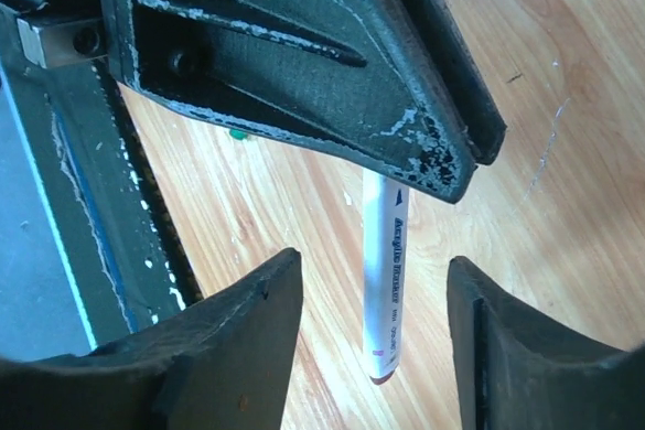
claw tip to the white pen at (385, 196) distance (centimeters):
3.1
